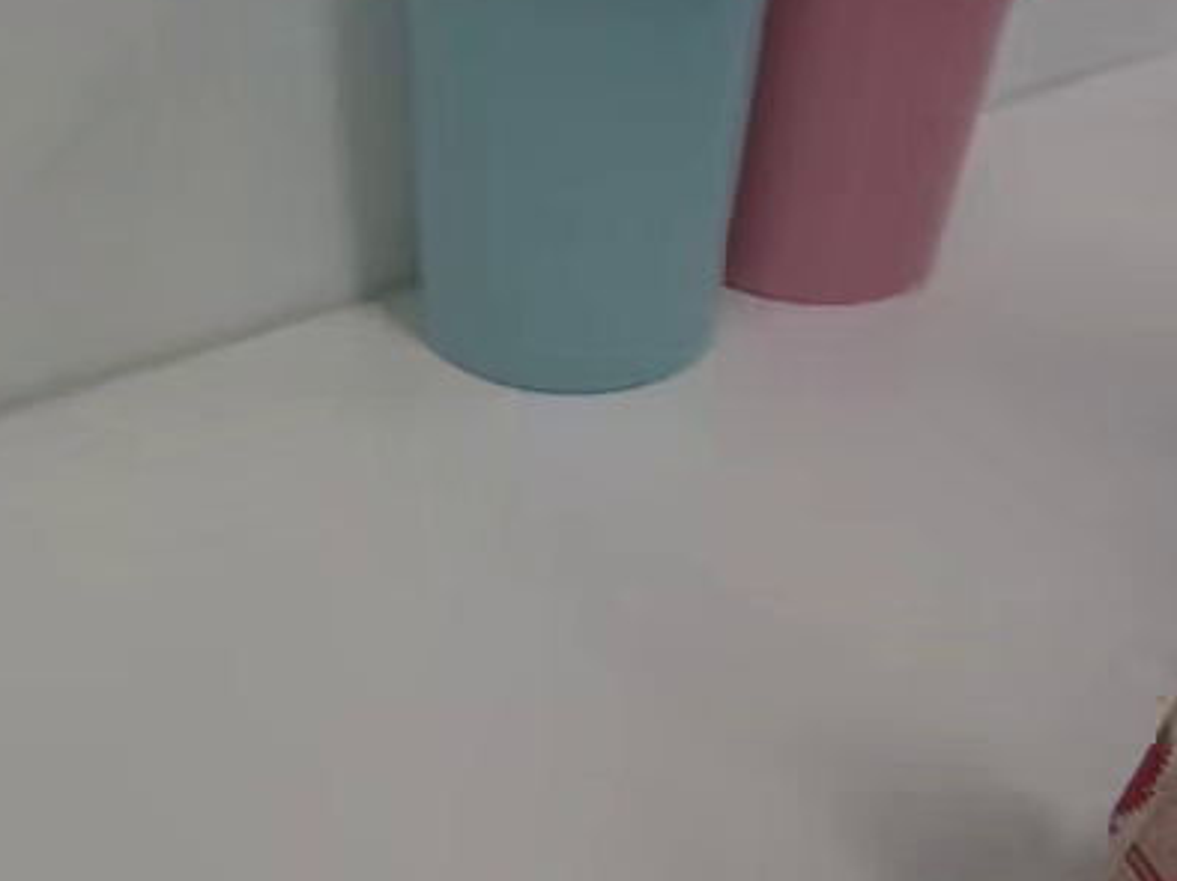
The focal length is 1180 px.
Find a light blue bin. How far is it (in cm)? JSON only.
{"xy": [584, 25], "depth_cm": 44.8}
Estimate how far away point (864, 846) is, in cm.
35.0
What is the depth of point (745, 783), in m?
0.37
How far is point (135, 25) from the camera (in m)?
0.49
